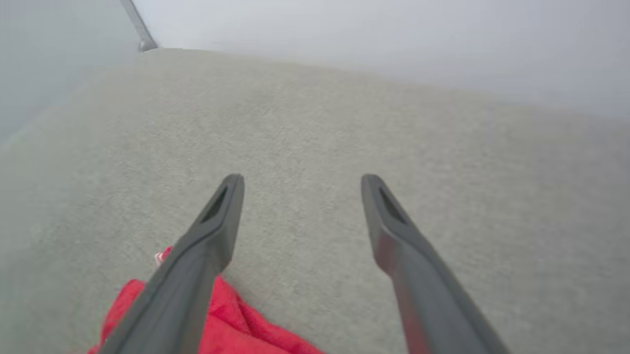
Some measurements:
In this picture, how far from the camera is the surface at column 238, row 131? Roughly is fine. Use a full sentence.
The distance from the camera to the surface at column 238, row 131 is 36 centimeters.
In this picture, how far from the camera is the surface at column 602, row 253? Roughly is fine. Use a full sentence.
The distance from the camera to the surface at column 602, row 253 is 22 centimeters.
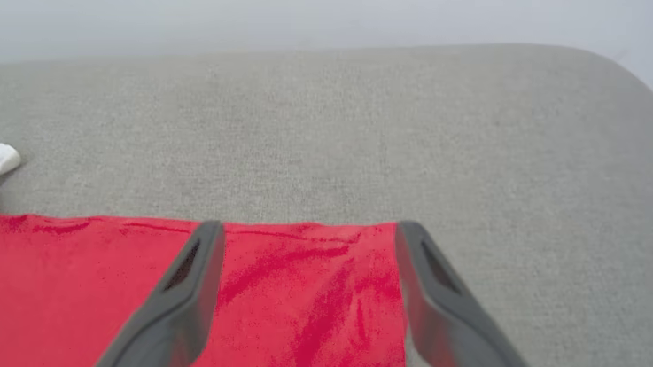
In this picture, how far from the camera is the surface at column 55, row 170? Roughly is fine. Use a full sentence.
The distance from the camera to the surface at column 55, row 170 is 31 centimeters.
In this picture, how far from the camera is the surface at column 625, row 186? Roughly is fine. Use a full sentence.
The distance from the camera to the surface at column 625, row 186 is 31 centimeters.
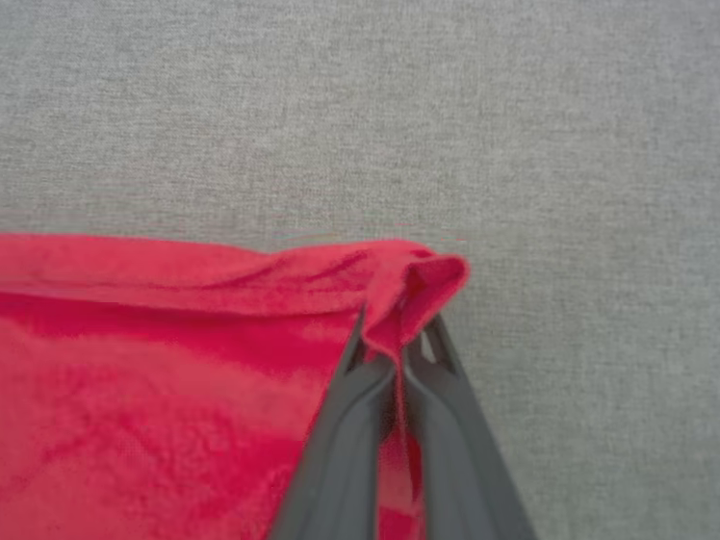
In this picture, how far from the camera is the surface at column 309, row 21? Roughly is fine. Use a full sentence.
The distance from the camera to the surface at column 309, row 21 is 20 centimeters.
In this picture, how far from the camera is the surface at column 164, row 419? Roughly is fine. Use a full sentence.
The distance from the camera to the surface at column 164, row 419 is 17 centimeters.
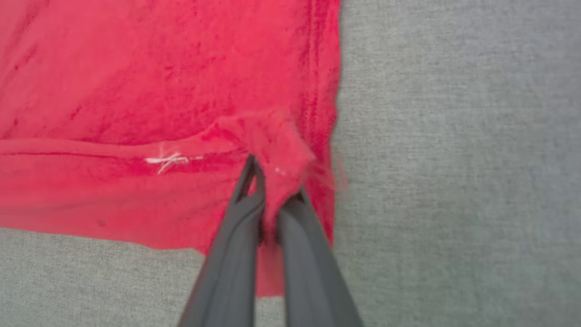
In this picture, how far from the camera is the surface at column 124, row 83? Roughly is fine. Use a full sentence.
The distance from the camera to the surface at column 124, row 83 is 18 centimeters.
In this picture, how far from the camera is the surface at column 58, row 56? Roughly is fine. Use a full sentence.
The distance from the camera to the surface at column 58, row 56 is 21 centimeters.
